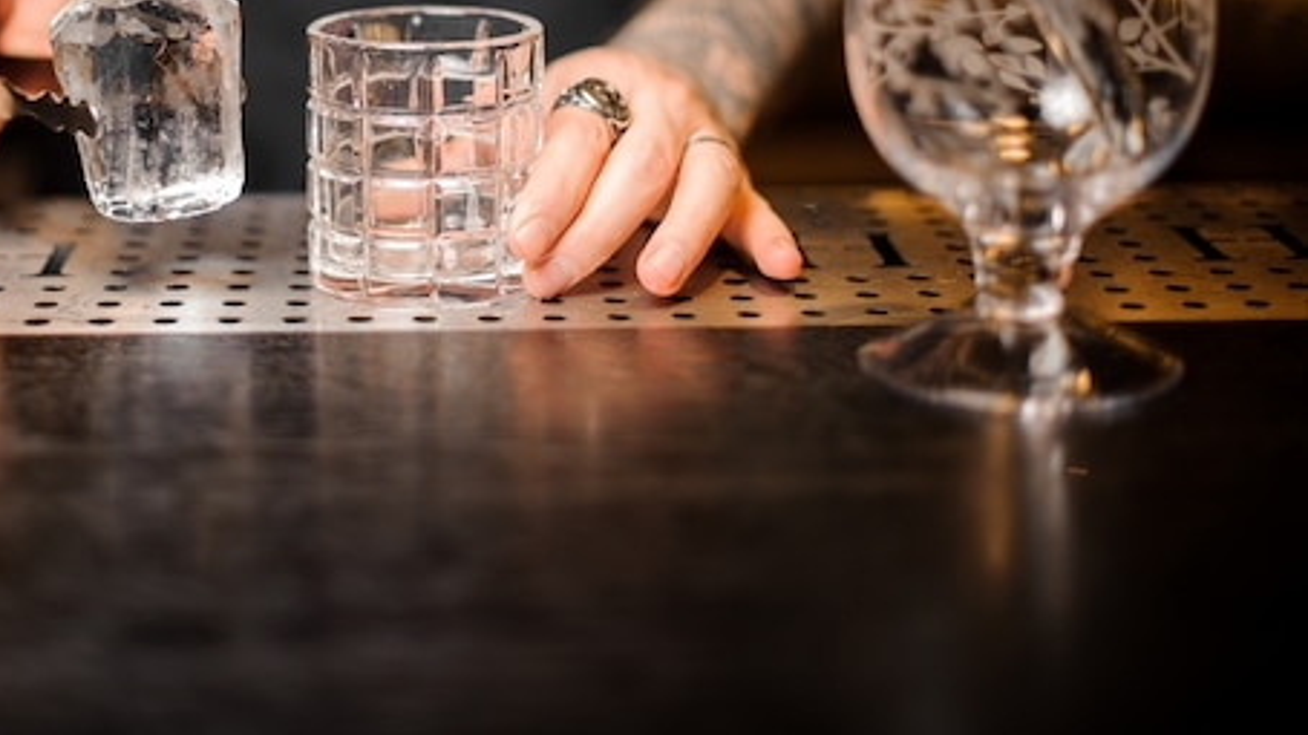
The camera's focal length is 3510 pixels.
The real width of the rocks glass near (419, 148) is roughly 91 millimetres.
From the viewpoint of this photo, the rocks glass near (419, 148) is 1073 millimetres away.
